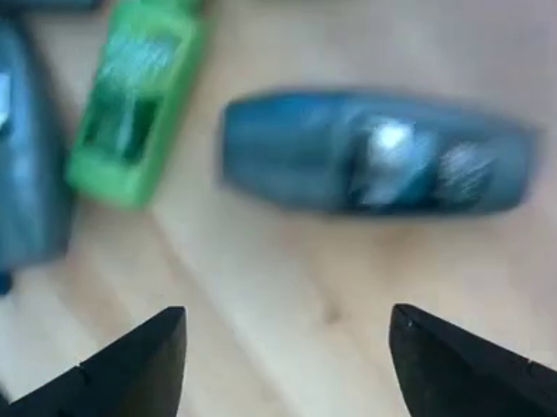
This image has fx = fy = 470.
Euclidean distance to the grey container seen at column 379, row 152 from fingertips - 7 cm
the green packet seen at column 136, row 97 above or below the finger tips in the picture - above
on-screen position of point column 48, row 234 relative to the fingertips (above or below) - above
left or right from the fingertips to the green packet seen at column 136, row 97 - left
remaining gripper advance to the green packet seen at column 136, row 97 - 10 cm
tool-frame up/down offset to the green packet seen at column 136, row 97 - up 5 cm
